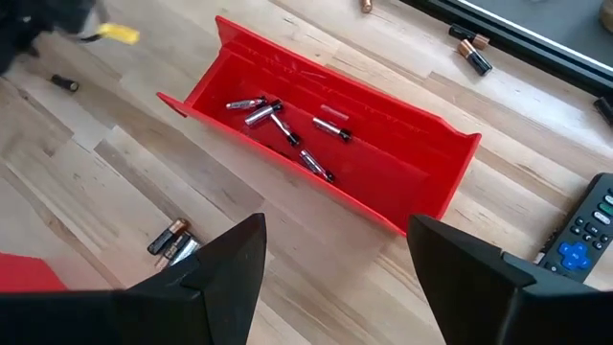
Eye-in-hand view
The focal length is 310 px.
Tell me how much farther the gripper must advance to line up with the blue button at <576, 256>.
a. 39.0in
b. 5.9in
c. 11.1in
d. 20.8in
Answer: b
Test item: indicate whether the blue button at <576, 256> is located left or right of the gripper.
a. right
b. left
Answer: a
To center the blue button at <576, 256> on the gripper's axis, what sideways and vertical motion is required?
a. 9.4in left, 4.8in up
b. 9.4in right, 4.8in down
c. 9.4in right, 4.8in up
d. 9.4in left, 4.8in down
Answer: b
